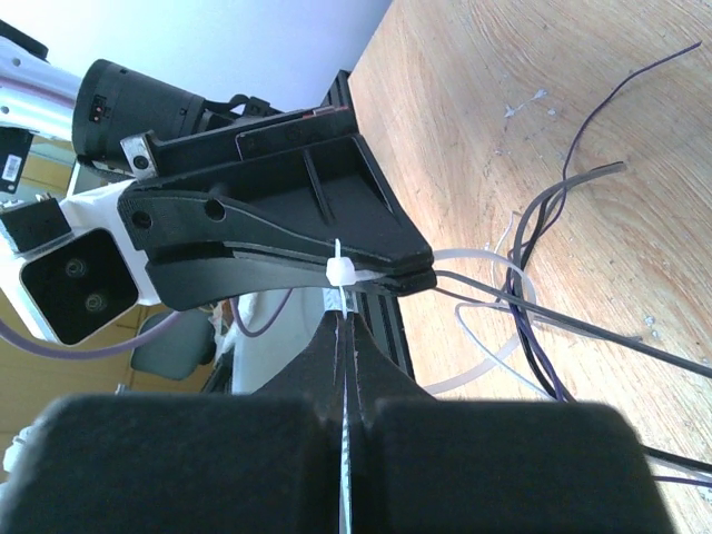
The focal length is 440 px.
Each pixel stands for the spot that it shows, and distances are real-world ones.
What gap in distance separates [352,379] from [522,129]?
0.314 meters

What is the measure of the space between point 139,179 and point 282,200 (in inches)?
2.34

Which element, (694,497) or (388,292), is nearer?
(388,292)

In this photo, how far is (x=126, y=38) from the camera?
69.2cm

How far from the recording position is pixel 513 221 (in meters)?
0.325

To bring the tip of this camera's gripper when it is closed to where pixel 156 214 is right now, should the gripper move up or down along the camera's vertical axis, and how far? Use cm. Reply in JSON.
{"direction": "up", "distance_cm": 3.9}

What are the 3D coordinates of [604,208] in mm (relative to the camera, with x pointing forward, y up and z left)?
(261, 37, -148)

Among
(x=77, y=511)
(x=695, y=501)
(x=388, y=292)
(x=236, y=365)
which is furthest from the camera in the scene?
(x=236, y=365)

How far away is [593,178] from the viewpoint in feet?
0.897

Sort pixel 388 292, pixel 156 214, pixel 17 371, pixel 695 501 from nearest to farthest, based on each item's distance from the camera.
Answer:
pixel 388 292 → pixel 156 214 → pixel 695 501 → pixel 17 371

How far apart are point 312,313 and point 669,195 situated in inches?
17.81

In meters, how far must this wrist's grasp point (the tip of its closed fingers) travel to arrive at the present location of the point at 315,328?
0.444

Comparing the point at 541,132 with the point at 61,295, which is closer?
the point at 61,295

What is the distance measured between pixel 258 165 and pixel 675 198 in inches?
8.39

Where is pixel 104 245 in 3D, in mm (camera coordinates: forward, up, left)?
(184, 10, 108)

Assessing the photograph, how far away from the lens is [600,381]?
0.777 ft

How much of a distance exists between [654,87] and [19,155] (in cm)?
107.1

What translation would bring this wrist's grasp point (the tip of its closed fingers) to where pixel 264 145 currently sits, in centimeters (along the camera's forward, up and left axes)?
(2.4, 6.7, 3.2)

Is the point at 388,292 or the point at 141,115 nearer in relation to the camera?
the point at 388,292

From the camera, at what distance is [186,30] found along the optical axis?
695mm

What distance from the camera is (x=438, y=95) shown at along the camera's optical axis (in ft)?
1.529

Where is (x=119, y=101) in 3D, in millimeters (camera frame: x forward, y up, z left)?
(222, 86, 123)

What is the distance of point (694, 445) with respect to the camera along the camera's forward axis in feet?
0.632

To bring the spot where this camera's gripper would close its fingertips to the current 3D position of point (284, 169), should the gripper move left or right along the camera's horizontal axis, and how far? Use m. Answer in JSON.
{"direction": "left", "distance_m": 0.023}

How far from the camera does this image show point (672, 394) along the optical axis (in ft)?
0.672

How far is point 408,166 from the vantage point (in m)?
0.485

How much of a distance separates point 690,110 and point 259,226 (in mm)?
237
